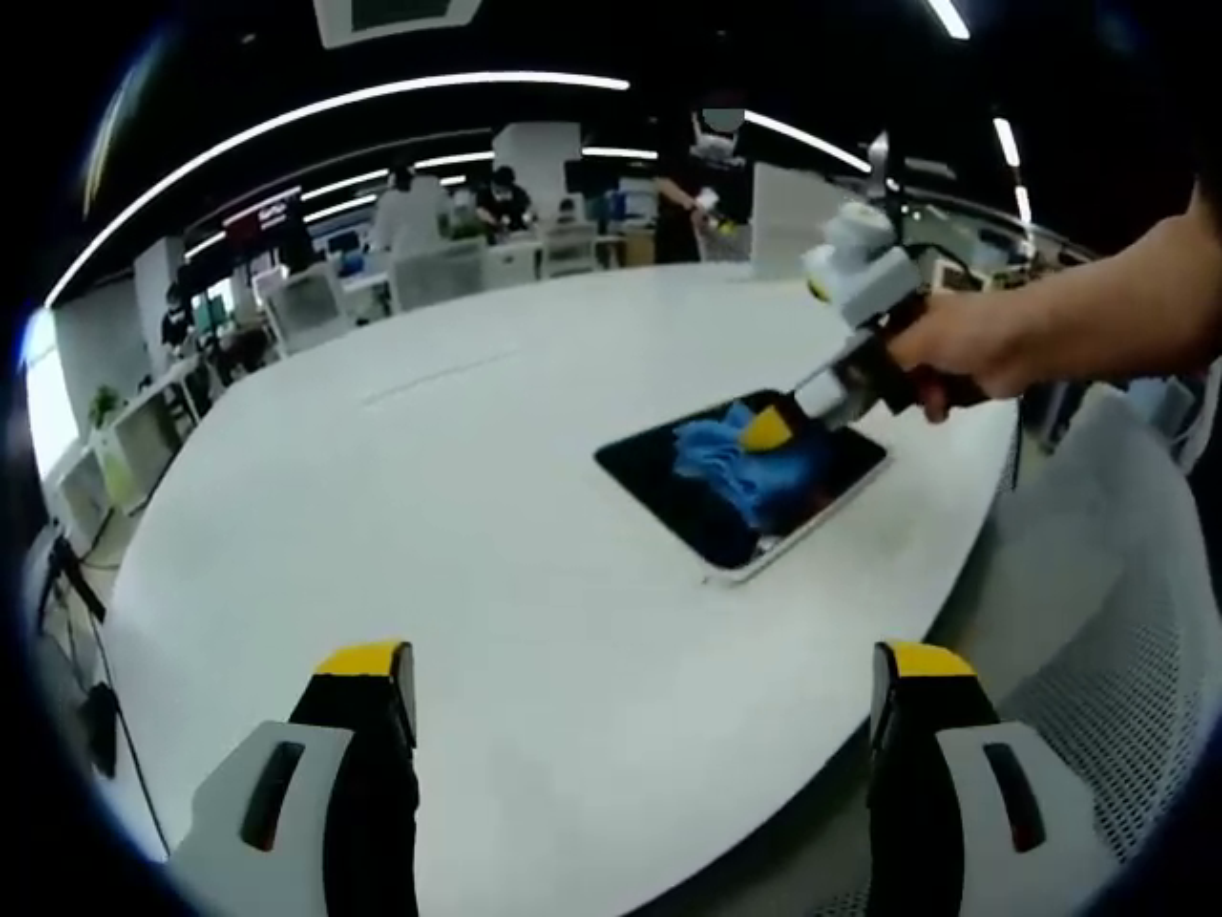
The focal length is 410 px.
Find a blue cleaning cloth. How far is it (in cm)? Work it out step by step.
Pixel: (753, 482)
Endpoints: (698, 420), (801, 493)
Span in pixels = √((801 - 698)² + (493 - 420)²) = 126 px
Real span ≈ 9.8 cm
Depth = focal length · real span / span in pixels = 410 · 9.8 / 126 = 31.9 cm
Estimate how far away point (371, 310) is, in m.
1.936
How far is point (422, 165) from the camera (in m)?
4.010
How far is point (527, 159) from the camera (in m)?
4.480
